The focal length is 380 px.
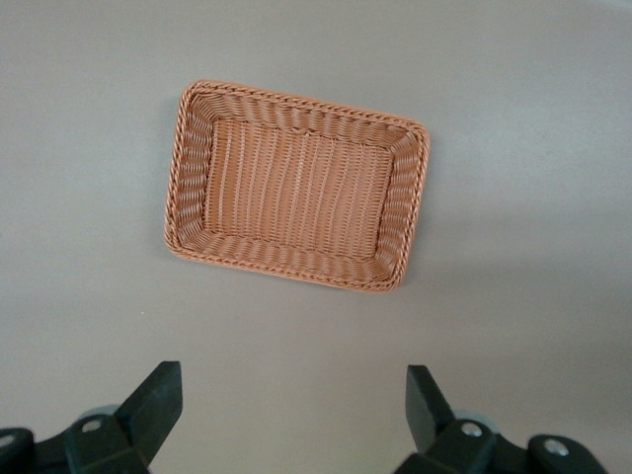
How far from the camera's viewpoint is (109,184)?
0.584 metres

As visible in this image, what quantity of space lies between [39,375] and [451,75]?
812mm

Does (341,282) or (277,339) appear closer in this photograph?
(341,282)

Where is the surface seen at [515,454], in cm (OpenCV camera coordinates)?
(5.3, 5.7, 10.1)

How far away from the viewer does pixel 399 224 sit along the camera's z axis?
0.550m

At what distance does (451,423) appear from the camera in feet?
0.365

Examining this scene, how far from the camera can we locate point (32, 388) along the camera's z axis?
62.7cm

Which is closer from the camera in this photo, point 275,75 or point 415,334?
point 275,75

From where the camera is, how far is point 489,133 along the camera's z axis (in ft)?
1.914

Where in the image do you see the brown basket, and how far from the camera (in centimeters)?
(189, 168), 54.2 centimeters

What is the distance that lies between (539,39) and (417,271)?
0.392 meters

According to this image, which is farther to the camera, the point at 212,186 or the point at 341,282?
the point at 212,186

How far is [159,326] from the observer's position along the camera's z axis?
61.6 centimetres

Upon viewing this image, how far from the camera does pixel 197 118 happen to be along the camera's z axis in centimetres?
53.6

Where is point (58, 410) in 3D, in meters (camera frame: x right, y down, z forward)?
(-0.434, 0.282, 0.633)

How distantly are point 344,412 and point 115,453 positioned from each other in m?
0.606

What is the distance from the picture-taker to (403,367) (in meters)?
0.633

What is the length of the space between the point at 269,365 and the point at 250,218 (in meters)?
0.244
